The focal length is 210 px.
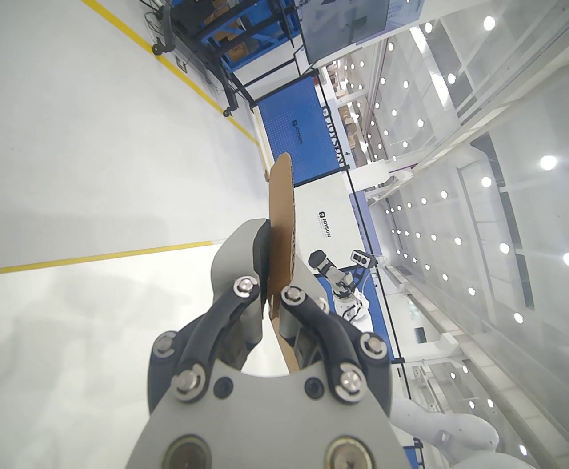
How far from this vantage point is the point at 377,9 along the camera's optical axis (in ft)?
5.75

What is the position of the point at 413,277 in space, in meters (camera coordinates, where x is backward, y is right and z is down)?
(-6.375, 4.317, 1.201)

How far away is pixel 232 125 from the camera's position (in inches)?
99.45

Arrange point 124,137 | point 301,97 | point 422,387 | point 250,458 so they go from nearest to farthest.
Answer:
point 250,458, point 124,137, point 301,97, point 422,387

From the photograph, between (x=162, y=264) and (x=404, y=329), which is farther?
(x=404, y=329)

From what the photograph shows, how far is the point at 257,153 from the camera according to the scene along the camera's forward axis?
3151 mm

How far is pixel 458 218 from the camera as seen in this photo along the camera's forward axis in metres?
4.56

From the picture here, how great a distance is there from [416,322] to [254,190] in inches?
224.27

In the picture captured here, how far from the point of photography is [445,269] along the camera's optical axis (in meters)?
5.40

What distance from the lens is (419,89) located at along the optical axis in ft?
13.86

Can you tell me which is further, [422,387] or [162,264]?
[422,387]

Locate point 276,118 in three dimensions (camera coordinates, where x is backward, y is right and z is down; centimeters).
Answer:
(-336.0, 7.6, -191.3)

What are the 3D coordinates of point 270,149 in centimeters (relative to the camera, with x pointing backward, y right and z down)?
(-342.5, -1.6, -142.5)

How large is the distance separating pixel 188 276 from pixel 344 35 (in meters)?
2.75

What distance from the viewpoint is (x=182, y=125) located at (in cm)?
158.3

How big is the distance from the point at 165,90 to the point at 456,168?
544.6 cm

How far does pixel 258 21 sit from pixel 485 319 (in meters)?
6.65

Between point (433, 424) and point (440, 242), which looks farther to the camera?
point (440, 242)

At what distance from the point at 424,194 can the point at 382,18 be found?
484.4 cm

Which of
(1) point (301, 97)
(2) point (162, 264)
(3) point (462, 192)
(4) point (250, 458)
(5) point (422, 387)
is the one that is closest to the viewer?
(4) point (250, 458)

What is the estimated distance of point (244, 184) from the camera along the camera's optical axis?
2391 millimetres

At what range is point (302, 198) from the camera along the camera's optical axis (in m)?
3.30

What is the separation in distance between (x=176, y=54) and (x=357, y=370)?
2.50 metres
